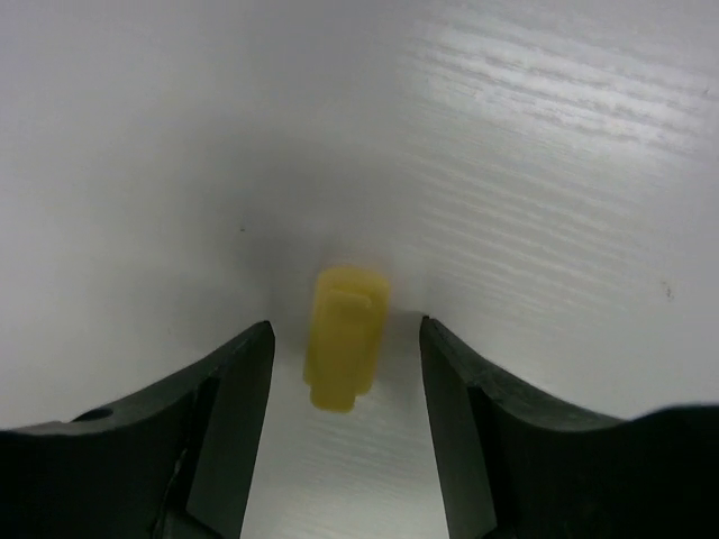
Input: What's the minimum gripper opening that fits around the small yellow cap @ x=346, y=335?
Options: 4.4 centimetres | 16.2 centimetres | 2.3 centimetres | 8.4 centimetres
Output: 2.3 centimetres
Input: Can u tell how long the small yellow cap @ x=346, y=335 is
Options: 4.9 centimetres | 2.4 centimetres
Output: 4.9 centimetres
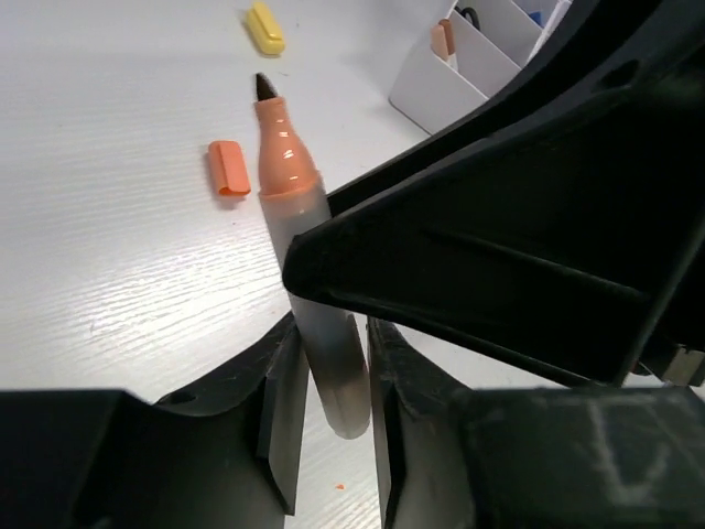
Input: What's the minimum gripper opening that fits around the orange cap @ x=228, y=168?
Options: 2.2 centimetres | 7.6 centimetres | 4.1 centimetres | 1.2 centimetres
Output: 2.2 centimetres
